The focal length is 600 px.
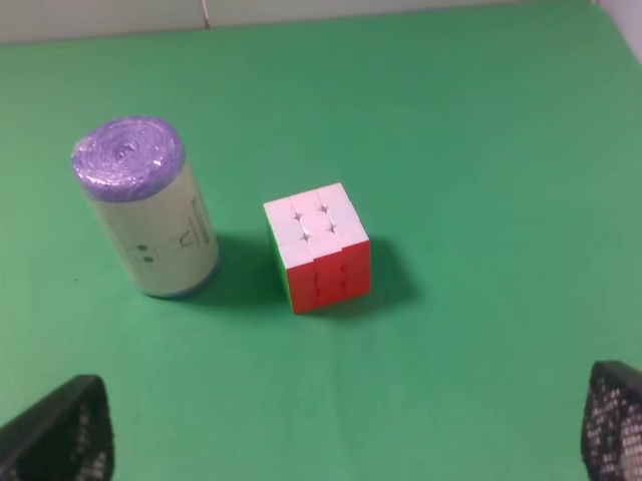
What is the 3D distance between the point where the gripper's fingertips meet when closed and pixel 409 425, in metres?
0.260

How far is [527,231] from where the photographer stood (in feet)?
1.493

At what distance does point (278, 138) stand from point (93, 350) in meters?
0.239

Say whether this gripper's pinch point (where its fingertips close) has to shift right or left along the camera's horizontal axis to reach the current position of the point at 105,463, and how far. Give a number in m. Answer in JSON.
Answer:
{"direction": "left", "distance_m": 0.046}

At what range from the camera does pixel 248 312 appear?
419 millimetres

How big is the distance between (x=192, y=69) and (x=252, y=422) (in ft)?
1.250

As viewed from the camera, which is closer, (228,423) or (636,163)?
(228,423)

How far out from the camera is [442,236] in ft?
1.494

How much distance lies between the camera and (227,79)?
1.950 ft

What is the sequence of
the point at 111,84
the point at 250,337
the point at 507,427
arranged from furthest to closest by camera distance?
the point at 111,84 → the point at 250,337 → the point at 507,427

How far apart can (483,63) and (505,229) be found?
21.5 centimetres

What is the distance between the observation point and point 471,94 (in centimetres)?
56.4

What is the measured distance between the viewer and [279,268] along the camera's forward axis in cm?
41.4

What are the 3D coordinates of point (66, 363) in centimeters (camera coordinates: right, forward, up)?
(-16.5, 40.0, -7.8)

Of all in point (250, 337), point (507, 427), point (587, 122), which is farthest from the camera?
point (587, 122)

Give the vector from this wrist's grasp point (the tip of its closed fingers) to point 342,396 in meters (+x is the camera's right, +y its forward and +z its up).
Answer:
(0.010, 0.256, -0.064)

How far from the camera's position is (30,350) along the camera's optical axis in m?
0.407

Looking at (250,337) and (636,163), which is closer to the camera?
(250,337)

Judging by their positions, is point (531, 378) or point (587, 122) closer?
point (531, 378)

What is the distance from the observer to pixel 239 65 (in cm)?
61.0

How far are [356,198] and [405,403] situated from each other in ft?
0.579

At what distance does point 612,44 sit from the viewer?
0.605 metres

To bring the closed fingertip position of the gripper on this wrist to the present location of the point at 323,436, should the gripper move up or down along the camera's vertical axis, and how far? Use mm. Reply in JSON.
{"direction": "down", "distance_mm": 84}

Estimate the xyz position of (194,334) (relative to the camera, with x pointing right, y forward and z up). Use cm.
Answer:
(-8.4, 41.0, -6.1)

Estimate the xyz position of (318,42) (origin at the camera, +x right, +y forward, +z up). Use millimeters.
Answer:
(0, 630, 209)

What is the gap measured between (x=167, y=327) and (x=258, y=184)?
146 mm

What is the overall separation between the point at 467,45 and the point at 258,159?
0.258m
